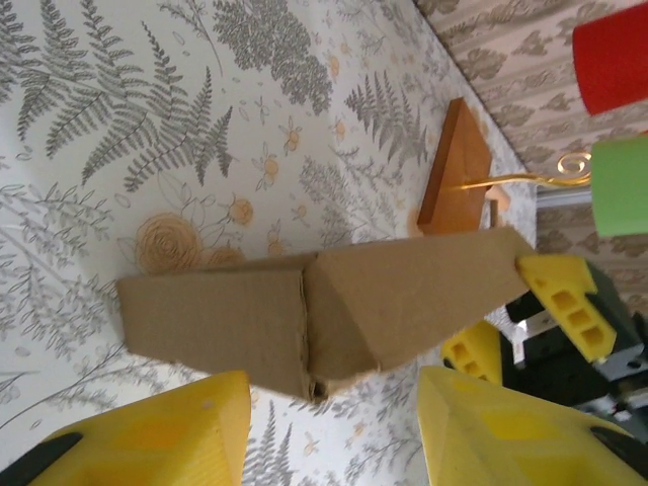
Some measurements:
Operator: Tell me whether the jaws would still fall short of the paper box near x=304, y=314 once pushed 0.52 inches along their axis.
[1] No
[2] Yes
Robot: 2
